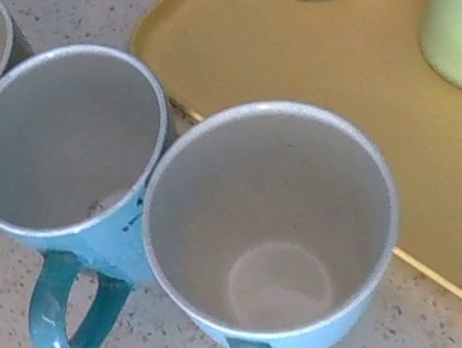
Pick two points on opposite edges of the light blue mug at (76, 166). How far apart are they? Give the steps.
Physical size ≈ 11.1 cm
Opposite edges: (30, 58), (130, 291)
Apparent size = sqrt((130 - 30)^2 + (291 - 58)^2) = 254 px
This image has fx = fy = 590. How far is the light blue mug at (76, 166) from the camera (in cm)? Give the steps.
Distance from the camera = focal length * physical size / apparent size = 590 * 11.1 / 254 = 25.8 cm
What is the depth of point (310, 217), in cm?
25.8
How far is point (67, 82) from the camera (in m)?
0.246
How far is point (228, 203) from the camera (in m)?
0.248
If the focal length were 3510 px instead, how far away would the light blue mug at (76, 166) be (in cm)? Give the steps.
Distance from the camera = focal length * physical size / apparent size = 3510 * 11.1 / 254 = 153.4 cm
